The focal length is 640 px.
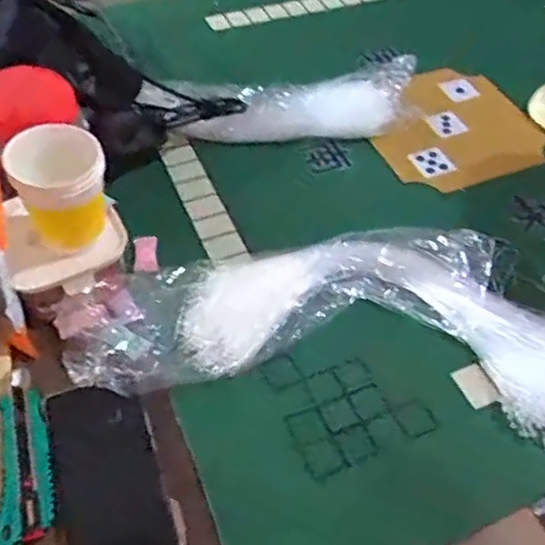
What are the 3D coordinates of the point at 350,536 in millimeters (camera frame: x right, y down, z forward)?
(69, 232, 563)

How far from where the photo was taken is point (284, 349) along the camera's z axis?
1.868 ft

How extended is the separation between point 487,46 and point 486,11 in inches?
3.27

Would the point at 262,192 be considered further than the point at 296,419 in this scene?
Yes

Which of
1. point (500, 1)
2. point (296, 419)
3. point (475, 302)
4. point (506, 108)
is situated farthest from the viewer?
point (500, 1)

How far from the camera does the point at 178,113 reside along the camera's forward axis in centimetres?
72.1

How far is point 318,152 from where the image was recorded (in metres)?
0.757

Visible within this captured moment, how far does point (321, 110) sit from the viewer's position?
0.767 metres

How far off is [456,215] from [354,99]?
0.651 feet

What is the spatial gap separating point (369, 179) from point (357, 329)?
8.97 inches

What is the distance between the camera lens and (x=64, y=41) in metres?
0.752

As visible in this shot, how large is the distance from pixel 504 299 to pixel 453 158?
0.240 m

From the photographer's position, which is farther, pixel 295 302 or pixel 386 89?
pixel 386 89

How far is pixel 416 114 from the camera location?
2.589 feet

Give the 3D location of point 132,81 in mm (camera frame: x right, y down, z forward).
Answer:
(-158, -216, 729)

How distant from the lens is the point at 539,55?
1.060 metres

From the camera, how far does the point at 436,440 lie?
1.752 feet

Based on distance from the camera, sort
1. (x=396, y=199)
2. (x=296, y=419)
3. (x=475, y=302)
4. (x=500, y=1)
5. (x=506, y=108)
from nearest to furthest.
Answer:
(x=296, y=419) < (x=475, y=302) < (x=396, y=199) < (x=506, y=108) < (x=500, y=1)

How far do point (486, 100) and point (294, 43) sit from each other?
34.3 centimetres

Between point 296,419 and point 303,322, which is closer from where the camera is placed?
point 296,419

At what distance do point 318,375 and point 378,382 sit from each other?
0.053m

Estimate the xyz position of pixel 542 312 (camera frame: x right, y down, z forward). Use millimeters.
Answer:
(246, 37, 572)

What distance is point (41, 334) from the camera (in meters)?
0.586
